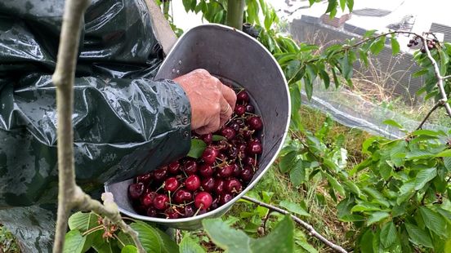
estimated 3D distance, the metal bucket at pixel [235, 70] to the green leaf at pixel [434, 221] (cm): 37.6
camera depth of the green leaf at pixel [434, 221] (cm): 89.2
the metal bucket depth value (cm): 98.6
